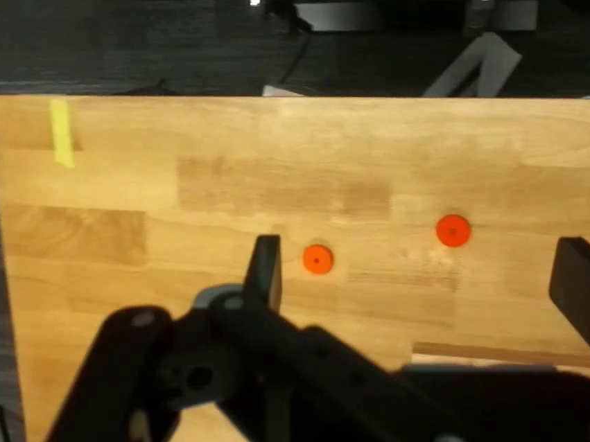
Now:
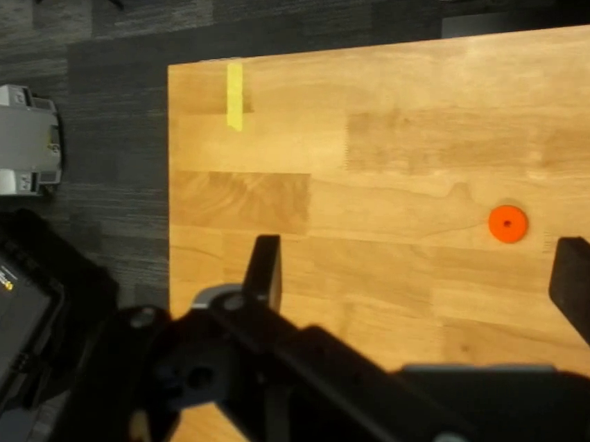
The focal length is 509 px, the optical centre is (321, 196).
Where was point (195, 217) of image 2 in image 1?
[32, 249]
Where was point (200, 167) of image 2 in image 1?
[32, 201]
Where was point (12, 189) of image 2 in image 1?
out of view
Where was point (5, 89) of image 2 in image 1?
out of view
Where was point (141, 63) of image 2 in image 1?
out of view
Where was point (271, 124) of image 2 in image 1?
[102, 163]
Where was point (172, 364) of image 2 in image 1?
on the gripper
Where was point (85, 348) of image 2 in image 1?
out of view
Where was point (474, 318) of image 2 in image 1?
hidden
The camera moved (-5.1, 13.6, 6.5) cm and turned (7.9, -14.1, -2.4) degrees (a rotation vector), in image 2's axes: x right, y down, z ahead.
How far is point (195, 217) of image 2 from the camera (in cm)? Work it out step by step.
Same point in image 1: (32, 249)
Lens distortion: small
With the camera's turn undone = (32, 249) rotated by (-7.9, 14.1, 2.4) degrees = (173, 304)
Parallax in y = 304 - 217 = 87 px
Pixels from centre = 304 - 196 = 108 px
Depth = (focal length * move down - pixels from centre * move ahead) / parallax = (509 * 13.6 - 108 * 6.5) / 87 = (6922.4 - 702) / 87 = 6220.4 / 87 = 71.5 cm
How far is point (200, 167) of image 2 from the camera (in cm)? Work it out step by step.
Same point in image 1: (32, 201)
Lens distortion: small
With the camera's turn undone = (32, 201) rotated by (-7.9, 14.1, 2.4) degrees = (177, 259)
Parallax in y = 259 - 167 = 92 px
Pixels from centre = 259 - 196 = 63 px
Depth = (focal length * move down - pixels from centre * move ahead) / parallax = (509 * 13.6 - 63 * 6.5) / 92 = (6922.4 - 409.5) / 92 = 6512.9 / 92 = 70.8 cm
